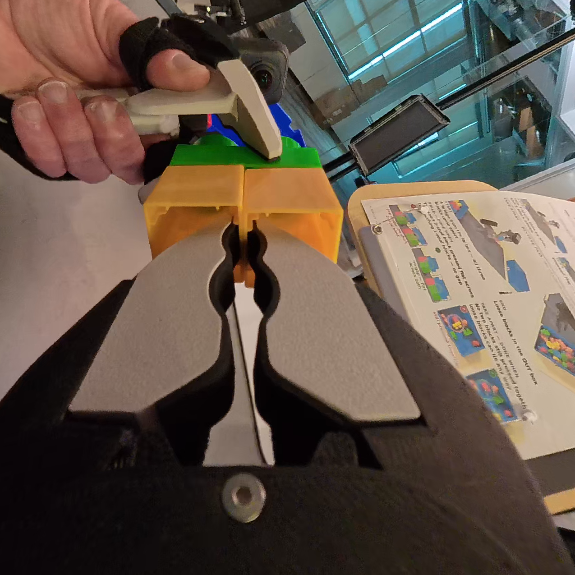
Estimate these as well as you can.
[request] If I'm looking through this camera, how far away is the point at 542,349?
[reply] 41.5 centimetres
[request] If I'm looking through this camera, how far away is the point at 370,172?
[reply] 136.4 centimetres
[request] If I'm looking through this camera, how far away is the point at 269,176?
[reply] 13.6 centimetres
[request] If I'm looking through this camera, how far away is the point at 393,275?
[reply] 37.9 centimetres
[request] If I'm looking through this camera, how far away is the point at 419,186?
[reply] 47.2 centimetres
[request] If I'm looking through this camera, how far away is the point at 193,384?
[reply] 7.0 centimetres
[request] How far away from the viewer does the point at 533,412 sit?
[reply] 37.6 centimetres
